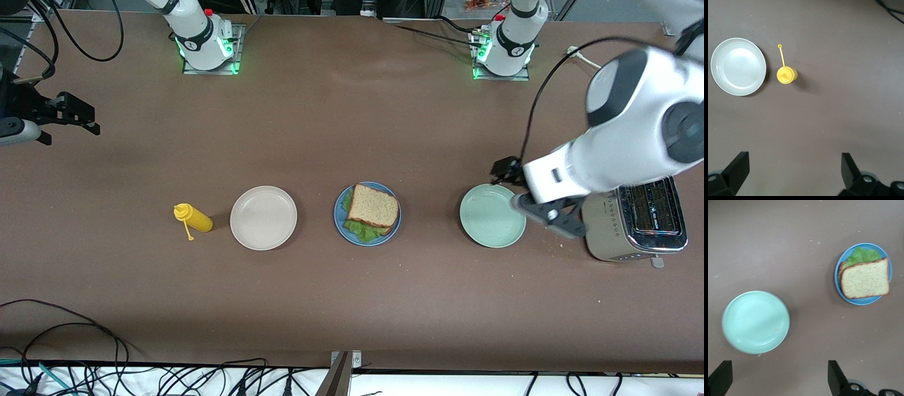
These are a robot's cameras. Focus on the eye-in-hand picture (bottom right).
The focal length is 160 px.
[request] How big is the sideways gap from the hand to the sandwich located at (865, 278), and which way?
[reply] 23.8 centimeters to the right
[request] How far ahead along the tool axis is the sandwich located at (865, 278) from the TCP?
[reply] 34.3 centimeters
